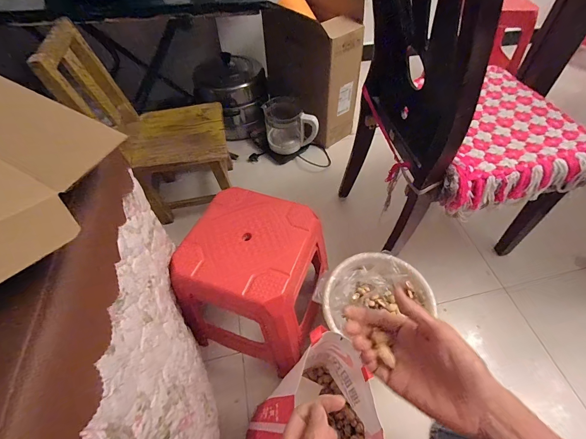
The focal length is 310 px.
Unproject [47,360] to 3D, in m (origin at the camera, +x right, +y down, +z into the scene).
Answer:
(-0.182, 0.105, 0.242)

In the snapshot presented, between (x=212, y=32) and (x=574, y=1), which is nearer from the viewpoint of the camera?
(x=574, y=1)

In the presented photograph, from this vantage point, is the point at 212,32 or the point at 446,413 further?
the point at 212,32

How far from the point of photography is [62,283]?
0.272m

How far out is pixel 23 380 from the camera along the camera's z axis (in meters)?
0.224

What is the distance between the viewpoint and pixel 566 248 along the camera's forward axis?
146.3 cm

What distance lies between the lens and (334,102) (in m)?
1.245

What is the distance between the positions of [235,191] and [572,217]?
1.634 metres

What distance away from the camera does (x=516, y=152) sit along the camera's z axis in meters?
0.667

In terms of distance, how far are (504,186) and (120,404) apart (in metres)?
0.756

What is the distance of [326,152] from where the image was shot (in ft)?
4.536

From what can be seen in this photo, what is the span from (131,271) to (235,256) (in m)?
0.231

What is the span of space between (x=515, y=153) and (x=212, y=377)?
0.965 metres

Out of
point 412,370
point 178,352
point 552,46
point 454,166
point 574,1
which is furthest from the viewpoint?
point 552,46

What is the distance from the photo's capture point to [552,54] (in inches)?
47.00

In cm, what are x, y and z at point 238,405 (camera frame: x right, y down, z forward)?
(-15.1, 52.0, 88.6)

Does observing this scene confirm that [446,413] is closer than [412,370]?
Yes

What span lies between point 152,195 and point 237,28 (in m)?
0.923

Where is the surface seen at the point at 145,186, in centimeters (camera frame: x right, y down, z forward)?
(-48.5, -11.0, 102.9)

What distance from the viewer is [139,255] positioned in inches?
16.74

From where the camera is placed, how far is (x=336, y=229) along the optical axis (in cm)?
127.6

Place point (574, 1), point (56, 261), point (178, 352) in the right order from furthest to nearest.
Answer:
point (574, 1)
point (178, 352)
point (56, 261)

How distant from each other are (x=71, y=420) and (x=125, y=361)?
0.412 ft
